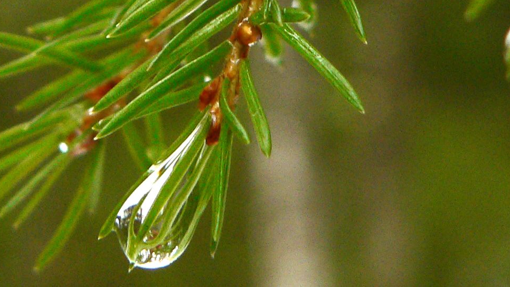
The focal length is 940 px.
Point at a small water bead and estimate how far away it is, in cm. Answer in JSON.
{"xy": [142, 209], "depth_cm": 9.7}
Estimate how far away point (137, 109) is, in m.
0.093
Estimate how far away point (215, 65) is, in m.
0.101
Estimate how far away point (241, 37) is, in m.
0.097
